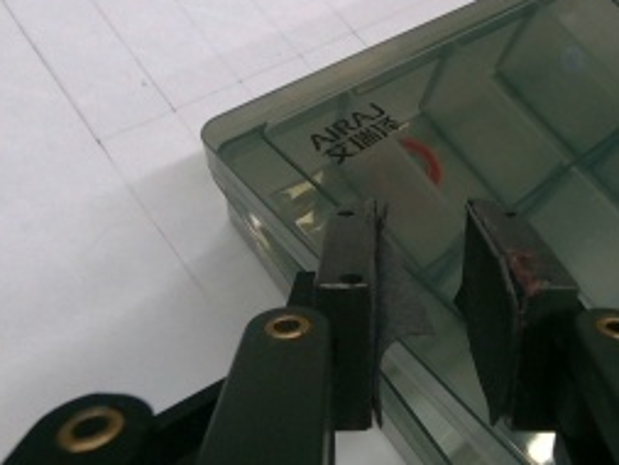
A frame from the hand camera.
### What's the length of the vector from the surface at (x=226, y=52) to the surface at (x=302, y=155)? Answer in a sentence.
The distance separating the surface at (x=226, y=52) and the surface at (x=302, y=155) is roughly 3.7 inches.

### Find the depth of the surface at (x=302, y=155). Answer in a sentence.
In this image, the depth of the surface at (x=302, y=155) is roughly 6.3 inches.

### Which one's further back, the surface at (x=160, y=272) or the surface at (x=128, y=414)? Answer in a sentence.
Between the surface at (x=160, y=272) and the surface at (x=128, y=414), the object deeper in the scene is the surface at (x=160, y=272).

### How far is the surface at (x=84, y=35) from me, looking through this camera? Answer in a sentence.
The camera's distance to the surface at (x=84, y=35) comes out to 8.9 inches.

### the depth at the surface at (x=209, y=331)? Answer in a sentence.
The surface at (x=209, y=331) appears at a camera distance of 7.0 inches.

### Please tell me the depth of the surface at (x=135, y=319) as seen from the camera. Answer in a sentence.
The camera's distance to the surface at (x=135, y=319) comes out to 7.0 inches.

